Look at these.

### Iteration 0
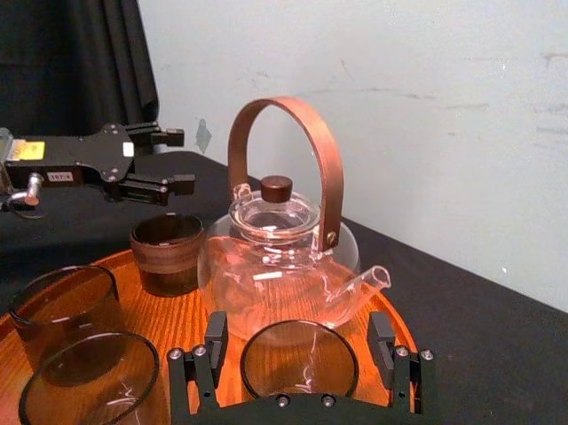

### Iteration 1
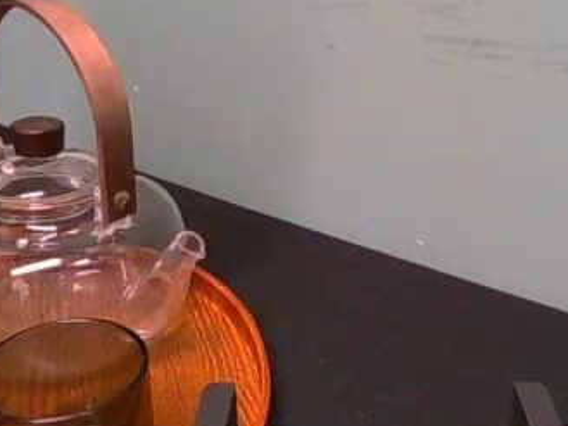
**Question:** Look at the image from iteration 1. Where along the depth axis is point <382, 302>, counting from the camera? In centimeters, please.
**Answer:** About 43.2 centimeters.

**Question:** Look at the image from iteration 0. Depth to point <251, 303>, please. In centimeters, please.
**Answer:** About 26.1 centimeters.

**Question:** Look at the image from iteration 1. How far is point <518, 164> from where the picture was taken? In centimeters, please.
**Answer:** About 41.9 centimeters.

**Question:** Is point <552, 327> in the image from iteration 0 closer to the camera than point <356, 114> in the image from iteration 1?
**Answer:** Yep.

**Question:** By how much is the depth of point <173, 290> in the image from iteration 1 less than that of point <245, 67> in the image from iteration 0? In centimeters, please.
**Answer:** 25.9 centimeters.

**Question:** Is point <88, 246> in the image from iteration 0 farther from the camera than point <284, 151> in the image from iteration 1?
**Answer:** Nope.

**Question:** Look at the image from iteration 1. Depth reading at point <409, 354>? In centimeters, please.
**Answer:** About 38.1 centimeters.

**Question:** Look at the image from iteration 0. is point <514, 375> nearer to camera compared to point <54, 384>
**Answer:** Nope.

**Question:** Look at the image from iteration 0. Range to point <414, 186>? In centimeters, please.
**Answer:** About 41.6 centimeters.

